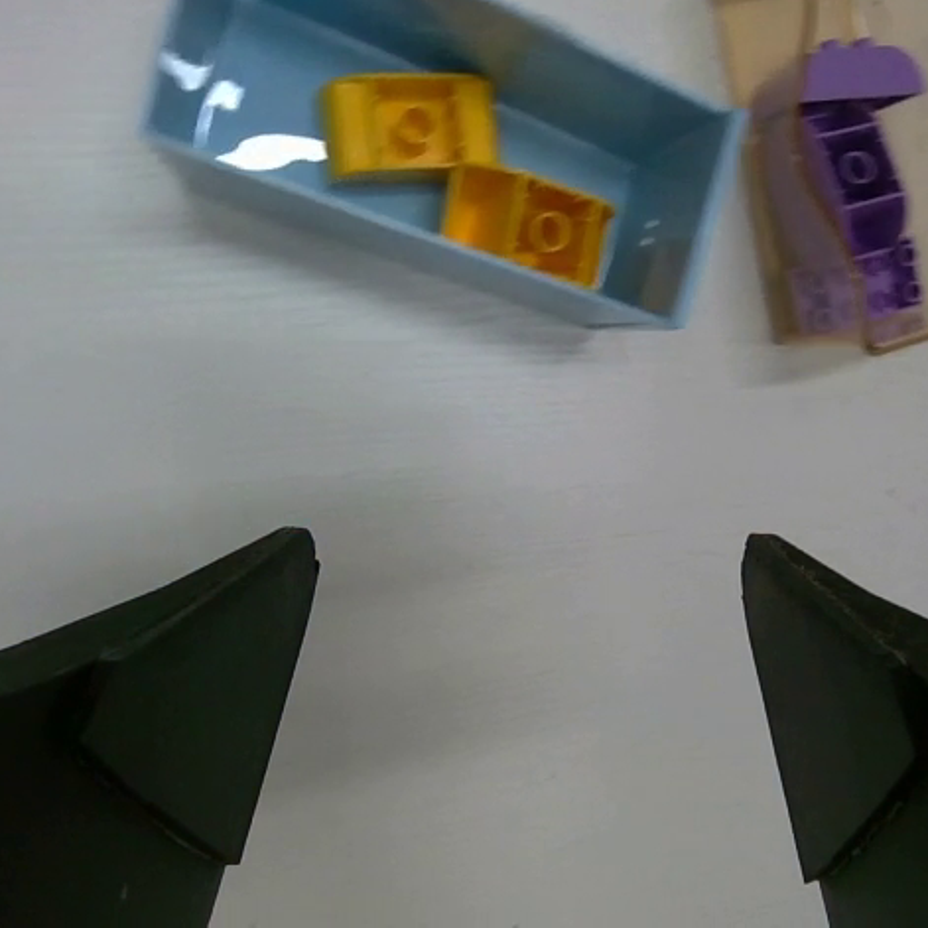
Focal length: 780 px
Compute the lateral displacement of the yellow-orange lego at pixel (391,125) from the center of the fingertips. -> left: 2.1 inches
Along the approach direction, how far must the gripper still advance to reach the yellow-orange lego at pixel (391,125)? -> around 7.2 inches
